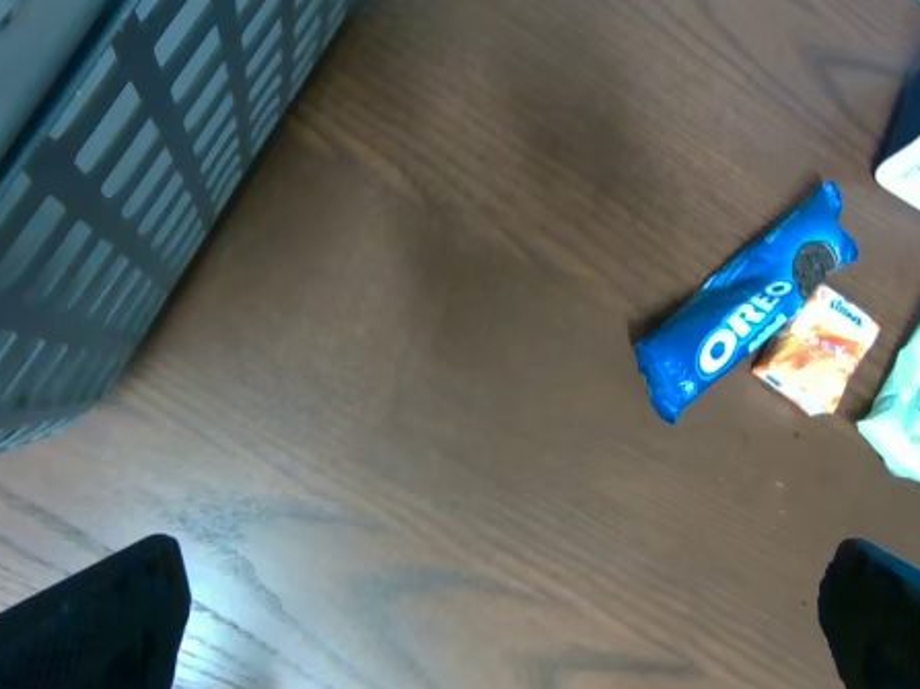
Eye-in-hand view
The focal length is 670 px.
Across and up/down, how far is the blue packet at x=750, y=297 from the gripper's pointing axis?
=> It's 154 mm right and 86 mm down.
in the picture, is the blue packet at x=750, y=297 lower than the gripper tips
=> No.
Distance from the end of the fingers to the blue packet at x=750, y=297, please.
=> It measures 358 mm.
